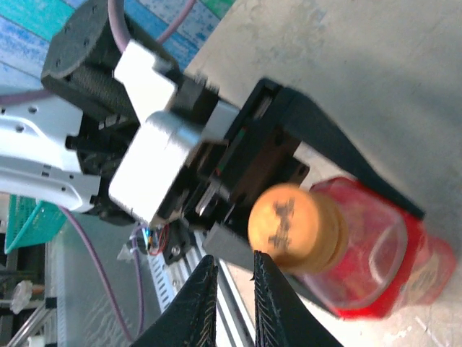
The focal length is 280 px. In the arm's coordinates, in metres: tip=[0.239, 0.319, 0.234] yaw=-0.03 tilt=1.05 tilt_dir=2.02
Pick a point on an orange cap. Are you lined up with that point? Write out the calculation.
Orange cap: at (297, 225)
Going straight down, the gripper lands at: (304, 274)
Offset right in the image ≈ 0.023 m, ignoring height (the point only appears left of the landing spot because of the viewpoint)
Offset up in the image ≈ 0.013 m
Image right, in the arm's axes = (cos(yaw), sin(yaw)) = (cos(-0.03), sin(-0.03)) = (1.000, -0.030)
Image up, in the arm's axes = (-sin(yaw), cos(yaw)) = (0.030, 1.000)
Move = offset right × image right + offset up × image up = 0.023 × (1.000, -0.030) + 0.013 × (0.030, 1.000) = (0.023, 0.012) m
New position = tip + move = (0.239, 0.319) + (0.023, 0.012) = (0.262, 0.331) m
Distance to move = √(0.023² + 0.012²) = 0.026 m
Lined up (within 0.02 m)? 0.026 ≥ 0.02, so no
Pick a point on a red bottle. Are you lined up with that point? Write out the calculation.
Red bottle: at (364, 256)
Going straight down, the gripper lands at: (304, 274)
Offset right in the image ≈ 0.030 m
Offset up in the image ≈ 0.006 m
Image right, in the arm's axes = (cos(yaw), sin(yaw)) = (cos(-0.03), sin(-0.03)) = (1.000, -0.030)
Image up, in the arm's axes = (-sin(yaw), cos(yaw)) = (0.030, 1.000)
Move = offset right × image right + offset up × image up = 0.030 × (1.000, -0.030) + 0.006 × (0.030, 1.000) = (0.030, 0.005) m
New position = tip + move = (0.239, 0.319) + (0.030, 0.005) = (0.269, 0.324) m
Distance to move = √(0.030² + 0.005²) = 0.030 m
Lined up (within 0.02 m)? 0.030 ≥ 0.02, so no
